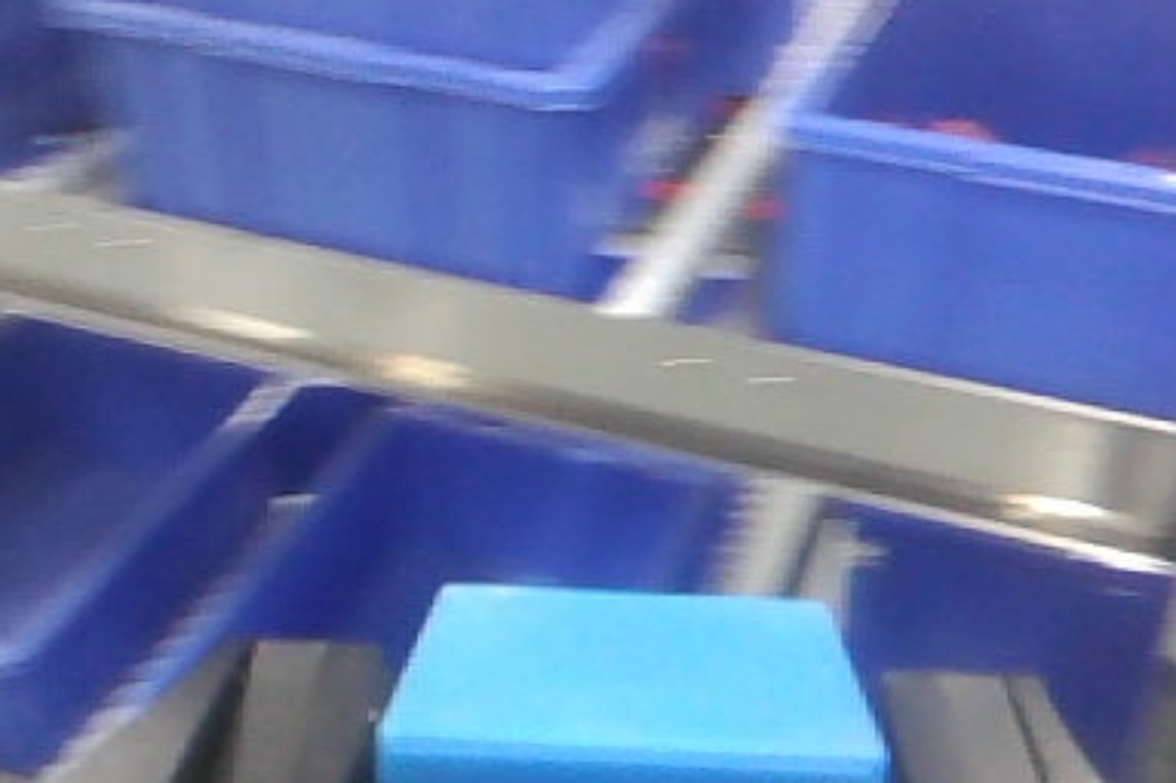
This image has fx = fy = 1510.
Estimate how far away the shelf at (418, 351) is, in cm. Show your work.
Actual size ≈ 7.7 cm
Edge pixels: (410, 395), (435, 275)
Size in pixels = √((435 − 410)² + (395 − 275)²) = 123 px
Depth = focal length × actual size / size in pixels = 1510 × 7.7 / 123 = 94.5 cm
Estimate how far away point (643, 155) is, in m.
1.06
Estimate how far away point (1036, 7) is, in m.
1.23
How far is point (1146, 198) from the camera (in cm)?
80.1
